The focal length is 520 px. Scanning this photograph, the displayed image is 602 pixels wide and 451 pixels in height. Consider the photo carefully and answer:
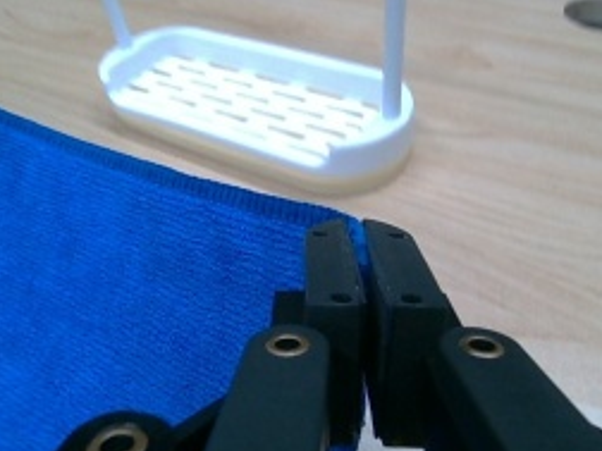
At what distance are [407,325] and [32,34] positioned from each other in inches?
15.02

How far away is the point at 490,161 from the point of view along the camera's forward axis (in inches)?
9.16

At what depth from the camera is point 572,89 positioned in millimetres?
267

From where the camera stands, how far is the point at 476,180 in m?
0.22

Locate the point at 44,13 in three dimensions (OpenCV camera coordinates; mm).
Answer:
(-189, -156, 389)

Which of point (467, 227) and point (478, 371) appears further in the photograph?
point (467, 227)

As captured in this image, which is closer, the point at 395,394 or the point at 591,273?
the point at 395,394

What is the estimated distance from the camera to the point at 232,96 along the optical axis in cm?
26.3

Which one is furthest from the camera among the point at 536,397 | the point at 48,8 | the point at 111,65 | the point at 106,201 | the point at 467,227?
the point at 48,8

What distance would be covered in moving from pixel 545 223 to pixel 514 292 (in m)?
0.04

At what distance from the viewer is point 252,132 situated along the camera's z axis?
237 mm

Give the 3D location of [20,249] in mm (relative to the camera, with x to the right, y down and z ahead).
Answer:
(-94, 8, 175)

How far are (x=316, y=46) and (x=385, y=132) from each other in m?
0.13

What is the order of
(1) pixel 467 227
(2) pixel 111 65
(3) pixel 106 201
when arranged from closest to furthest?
(3) pixel 106 201
(1) pixel 467 227
(2) pixel 111 65

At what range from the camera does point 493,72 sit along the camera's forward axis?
284mm

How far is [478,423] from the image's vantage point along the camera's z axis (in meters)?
0.06

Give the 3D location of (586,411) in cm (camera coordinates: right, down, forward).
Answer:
(8.5, 5.6, 15.1)

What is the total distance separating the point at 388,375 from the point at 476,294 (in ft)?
0.39

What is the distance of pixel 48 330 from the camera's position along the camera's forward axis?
0.16 meters

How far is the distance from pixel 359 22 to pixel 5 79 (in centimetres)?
22.2

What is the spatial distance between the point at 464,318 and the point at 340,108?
119 mm

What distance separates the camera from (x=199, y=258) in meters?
0.14

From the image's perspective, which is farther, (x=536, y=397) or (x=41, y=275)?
(x=41, y=275)
